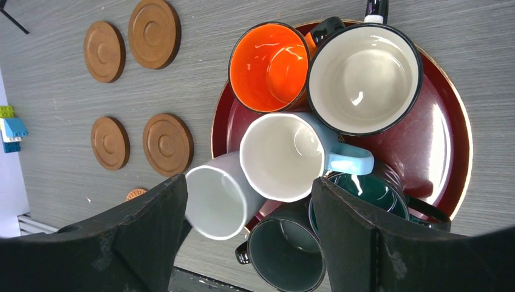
[request] How far past the fingertips, in the pointing direction, is the white-and-blue mug at (x=292, y=149) (cm)?
[reply] 12.3 centimetres or so.
[request] Relative to my gripper, is the orange mug at (x=272, y=54) on the left or the right?
[reply] Hmm, right.
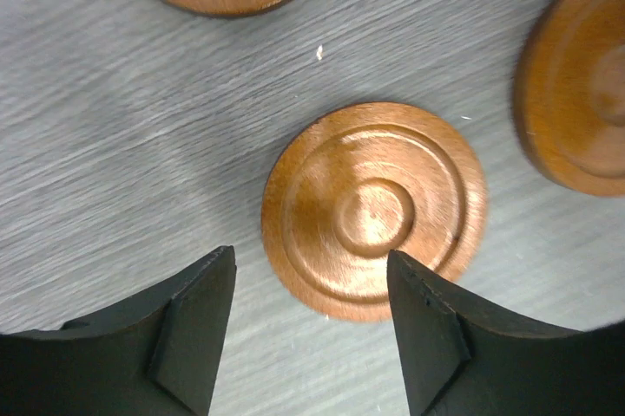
[request] How far past the fingertips, in the pointing direction, is the brown wooden coaster at (x=376, y=186) (cm)?
[reply] 4.1 centimetres or so.
[request] Relative to my gripper, is the brown wooden coaster at (x=376, y=186) on the left or the right?
[reply] Hmm, right.
